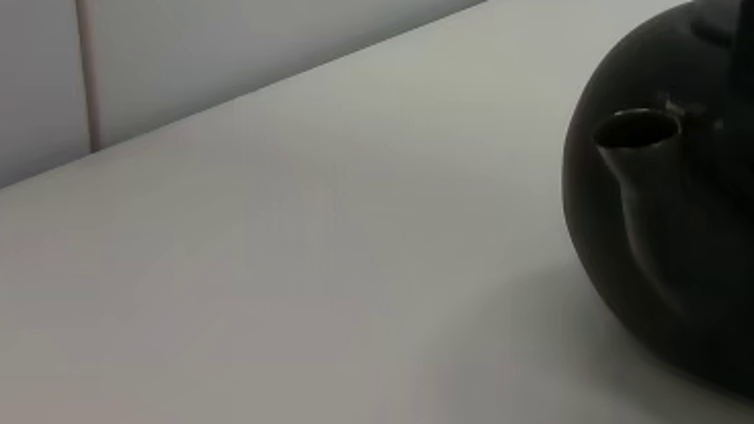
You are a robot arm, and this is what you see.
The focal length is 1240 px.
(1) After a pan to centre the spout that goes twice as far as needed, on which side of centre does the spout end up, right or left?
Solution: left
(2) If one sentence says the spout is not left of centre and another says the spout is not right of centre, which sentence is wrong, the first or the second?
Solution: the second
